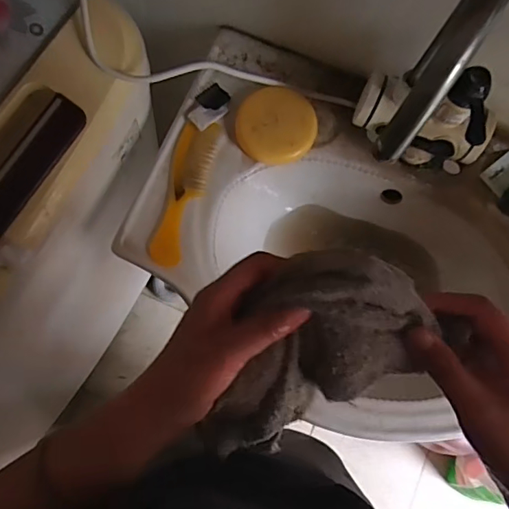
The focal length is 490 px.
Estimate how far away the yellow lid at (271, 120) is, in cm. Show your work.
Edges: (234, 125), (317, 125)
Real span ≈ 10.9 cm
Span in the image = 317 - 234 = 83 px
Distance from the camera = focal length × real span / span in the image = 490 × 10.9 / 83 = 64.3 cm
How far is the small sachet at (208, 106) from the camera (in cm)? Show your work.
Edges: (192, 123), (225, 90)
Real span ≈ 6.2 cm
Span in the image = √((225 - 192)² + (123 - 90)²) = 47 px
Distance from the camera = focal length × real span / span in the image = 490 × 6.2 / 47 = 64.6 cm
